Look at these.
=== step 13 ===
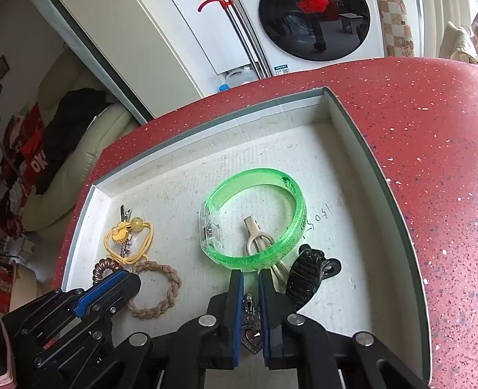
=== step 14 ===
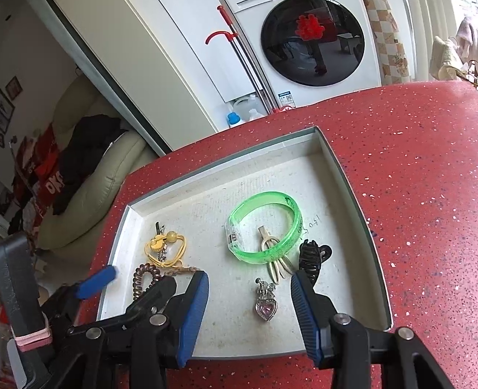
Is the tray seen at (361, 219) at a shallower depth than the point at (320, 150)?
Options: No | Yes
Yes
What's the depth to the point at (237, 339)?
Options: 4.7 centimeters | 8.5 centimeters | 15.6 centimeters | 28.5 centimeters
15.6 centimeters
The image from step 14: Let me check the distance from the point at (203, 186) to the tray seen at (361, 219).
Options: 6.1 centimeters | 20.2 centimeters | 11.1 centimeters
20.2 centimeters
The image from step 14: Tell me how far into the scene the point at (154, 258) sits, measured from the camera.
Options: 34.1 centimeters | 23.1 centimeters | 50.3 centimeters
23.1 centimeters
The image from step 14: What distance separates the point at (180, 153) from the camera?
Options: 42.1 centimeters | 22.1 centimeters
42.1 centimeters
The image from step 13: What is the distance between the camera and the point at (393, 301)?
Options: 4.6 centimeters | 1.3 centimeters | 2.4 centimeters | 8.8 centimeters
8.8 centimeters
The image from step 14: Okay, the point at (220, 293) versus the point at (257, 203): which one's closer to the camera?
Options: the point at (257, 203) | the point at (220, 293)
the point at (220, 293)
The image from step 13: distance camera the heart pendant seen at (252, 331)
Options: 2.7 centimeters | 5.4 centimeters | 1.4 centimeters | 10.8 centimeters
10.8 centimeters
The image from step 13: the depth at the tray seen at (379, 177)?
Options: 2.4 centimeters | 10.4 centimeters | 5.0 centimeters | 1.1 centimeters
10.4 centimeters
